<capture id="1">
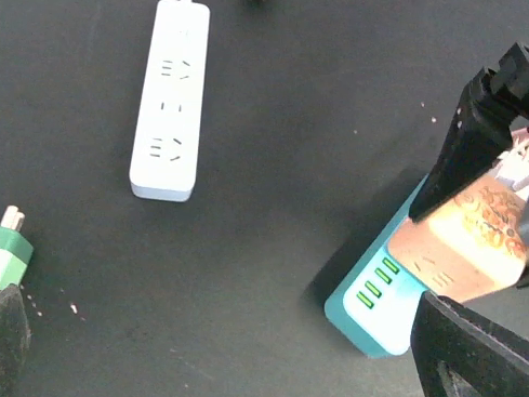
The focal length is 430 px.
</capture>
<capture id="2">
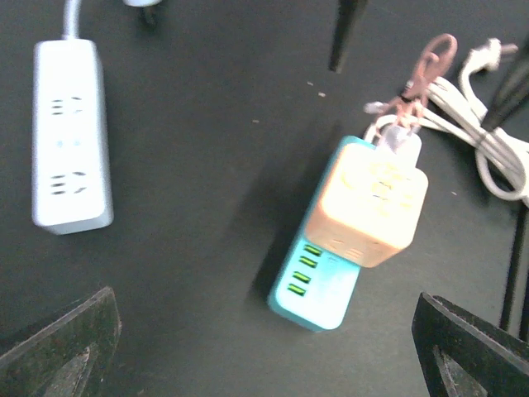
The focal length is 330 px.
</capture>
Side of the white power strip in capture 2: left.
